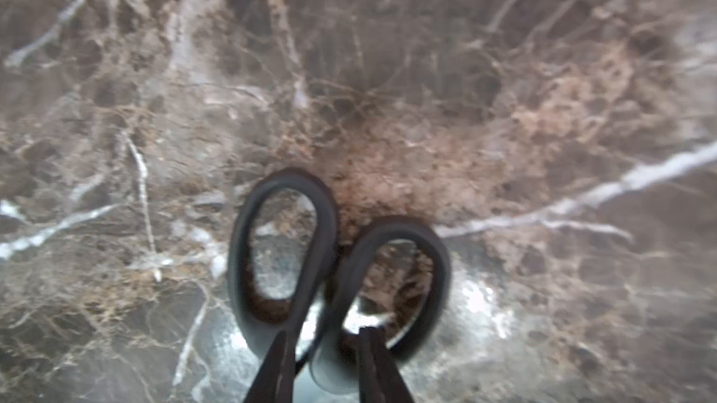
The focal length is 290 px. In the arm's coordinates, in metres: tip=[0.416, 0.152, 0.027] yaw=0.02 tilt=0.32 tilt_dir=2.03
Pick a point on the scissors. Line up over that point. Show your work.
Scissors: pixel (334, 367)
Where the gripper would land: (324, 333)
Offset right in the image ~ 0.003 m
Offset up in the image ~ -0.013 m
Image right, in the arm's axes = (cos(yaw), sin(yaw)) = (cos(0.02), sin(0.02)) = (1.000, 0.020)
Image up, in the arm's axes = (-sin(yaw), cos(yaw)) = (-0.020, 1.000)
Move = offset right * image right + offset up * image up = 0.003 * (1.000, 0.020) + (-0.013) * (-0.020, 1.000) = (0.003, -0.013) m
Goal = tip + move = (0.416, 0.152) + (0.003, -0.013) = (0.419, 0.139) m
Length of the move = sqrt(0.003**2 + (-0.013)**2) = 0.013 m
Lined up before the move (within 0.02 m)? 0.013 < 0.02, so yes
